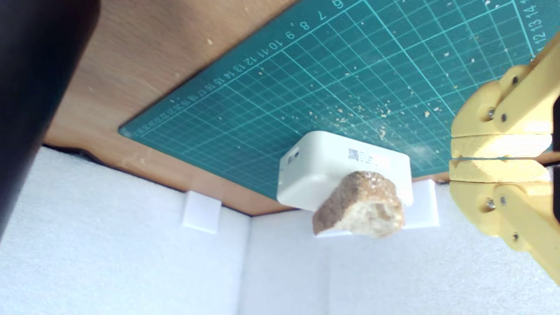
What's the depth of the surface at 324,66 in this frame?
Its depth is about 27.8 cm.
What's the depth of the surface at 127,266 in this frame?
Its depth is about 51.6 cm.
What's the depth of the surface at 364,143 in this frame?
Its depth is about 38.0 cm.
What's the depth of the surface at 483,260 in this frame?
Its depth is about 39.7 cm.
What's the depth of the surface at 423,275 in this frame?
Its depth is about 43.6 cm.
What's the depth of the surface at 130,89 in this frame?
Its depth is about 34.2 cm.
